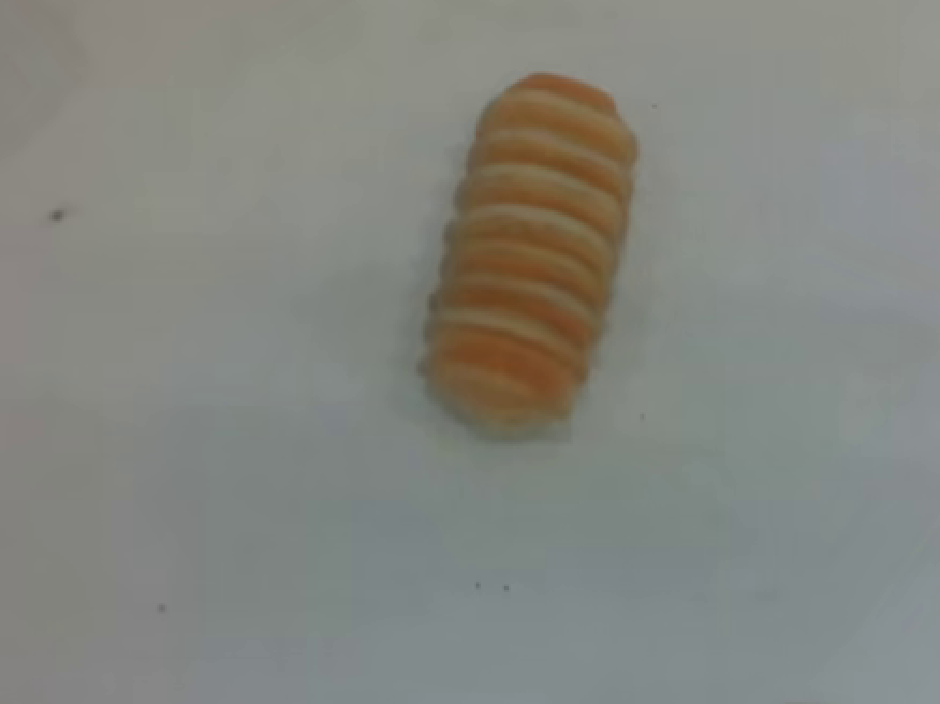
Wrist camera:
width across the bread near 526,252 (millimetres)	63
